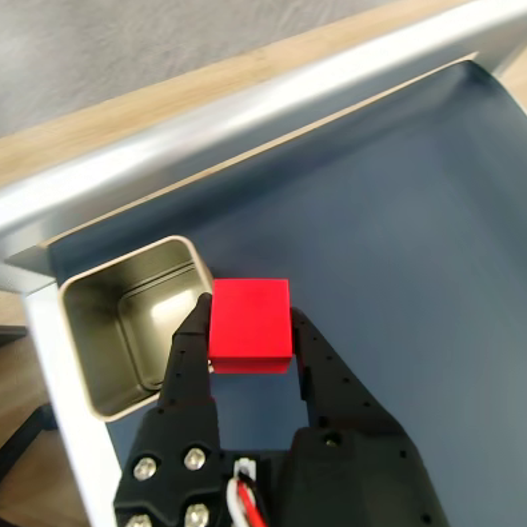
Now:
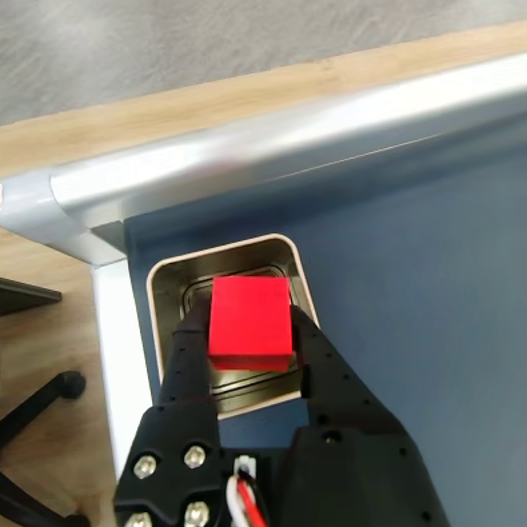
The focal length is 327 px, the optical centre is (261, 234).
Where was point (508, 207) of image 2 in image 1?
[407, 176]
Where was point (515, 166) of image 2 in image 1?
[409, 137]
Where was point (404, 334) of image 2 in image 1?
[326, 307]
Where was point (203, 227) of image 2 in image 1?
[127, 242]
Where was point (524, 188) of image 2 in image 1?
[419, 157]
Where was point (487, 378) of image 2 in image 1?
[401, 333]
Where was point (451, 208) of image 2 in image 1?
[357, 186]
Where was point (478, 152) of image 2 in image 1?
[375, 130]
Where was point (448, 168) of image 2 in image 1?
[351, 149]
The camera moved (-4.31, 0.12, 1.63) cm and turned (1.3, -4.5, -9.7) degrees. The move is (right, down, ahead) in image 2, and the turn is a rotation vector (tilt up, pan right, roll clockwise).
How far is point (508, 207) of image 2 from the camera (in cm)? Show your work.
In image 1: (407, 176)
Lens distortion: small
With the camera's turn undone = (407, 176) rotated by (-1.3, 4.5, 9.7) degrees = (446, 210)
Shift in x = 446 − 508 = -62 px
Pixels from centre = 446 − 261 = 185 px
Depth = (focal length × move right − pixels from centre × move ahead) / shift = (327 × (-4.31) − 185 × 1.63) / (-62) = (-1409.37 − 301.55) / (-62) = -1710.92 / (-62) = 27.6 cm
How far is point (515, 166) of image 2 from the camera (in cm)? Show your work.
In image 1: (409, 137)
Lens distortion: small
With the camera's turn undone = (409, 137) rotated by (-1.3, 4.5, 9.7) degrees = (454, 171)
Shift in x = 454 − 515 = -61 px
Pixels from centre = 454 − 261 = 193 px
Depth = (focal length × move right − pixels from centre × move ahead) / shift = (327 × (-4.31) − 193 × 1.63) / (-61) = (-1409.37 − 314.59) / (-61) = -1723.96 / (-61) = 28.3 cm
